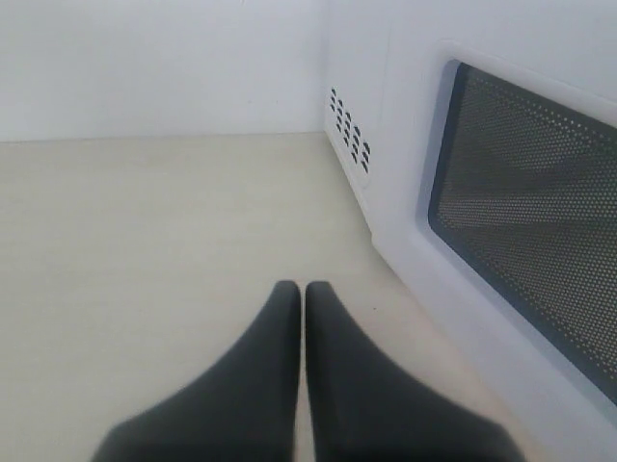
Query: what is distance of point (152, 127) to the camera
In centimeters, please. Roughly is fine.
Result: Point (152, 127) sits 66 cm from the camera.
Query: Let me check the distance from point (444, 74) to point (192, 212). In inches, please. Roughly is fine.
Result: Going straight from point (444, 74) to point (192, 212) covers 12 in.
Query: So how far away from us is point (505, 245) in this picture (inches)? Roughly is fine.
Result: From where the picture was taken, point (505, 245) is about 11 in away.
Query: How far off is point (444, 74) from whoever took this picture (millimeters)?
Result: Point (444, 74) appears at a camera distance of 307 mm.
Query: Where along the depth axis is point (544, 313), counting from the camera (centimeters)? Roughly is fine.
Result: Point (544, 313) has a depth from the camera of 27 cm.
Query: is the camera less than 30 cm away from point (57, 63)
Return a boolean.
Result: False
